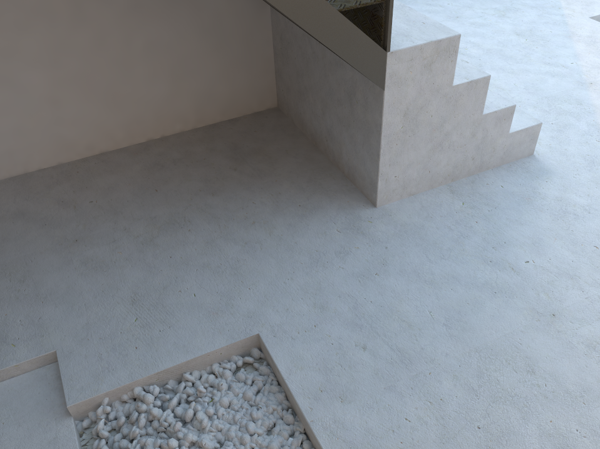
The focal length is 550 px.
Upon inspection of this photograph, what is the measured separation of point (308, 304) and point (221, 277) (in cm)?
40

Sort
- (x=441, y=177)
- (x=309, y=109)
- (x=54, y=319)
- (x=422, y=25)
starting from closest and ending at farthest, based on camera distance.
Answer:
(x=54, y=319)
(x=422, y=25)
(x=441, y=177)
(x=309, y=109)

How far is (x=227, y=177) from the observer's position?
2.85 metres

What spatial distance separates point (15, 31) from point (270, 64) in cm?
130

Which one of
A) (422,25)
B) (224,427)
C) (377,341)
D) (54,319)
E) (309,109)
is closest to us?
(224,427)

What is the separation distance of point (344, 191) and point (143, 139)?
1.22 meters

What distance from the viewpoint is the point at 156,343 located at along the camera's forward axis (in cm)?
202

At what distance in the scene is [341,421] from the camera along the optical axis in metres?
1.74

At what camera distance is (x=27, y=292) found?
2.26 m

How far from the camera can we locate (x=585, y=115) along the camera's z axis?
3.18 metres

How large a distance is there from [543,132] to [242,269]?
1862 millimetres

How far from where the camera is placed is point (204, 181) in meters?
2.83

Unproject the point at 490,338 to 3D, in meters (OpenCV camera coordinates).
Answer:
(0.69, 0.41, 1.98)

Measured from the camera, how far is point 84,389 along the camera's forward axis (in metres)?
1.87

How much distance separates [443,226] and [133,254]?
1377 mm

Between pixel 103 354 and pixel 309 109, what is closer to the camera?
pixel 103 354

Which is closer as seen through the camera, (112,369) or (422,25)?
(112,369)

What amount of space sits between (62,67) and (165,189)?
760 mm

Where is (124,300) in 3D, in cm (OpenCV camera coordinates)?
(-70, 31, 220)

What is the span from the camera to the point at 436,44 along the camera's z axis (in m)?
2.22

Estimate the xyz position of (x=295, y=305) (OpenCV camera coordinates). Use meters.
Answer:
(-0.02, 0.32, 2.14)

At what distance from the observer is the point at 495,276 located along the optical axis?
2.22 meters

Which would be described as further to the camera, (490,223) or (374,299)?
(490,223)
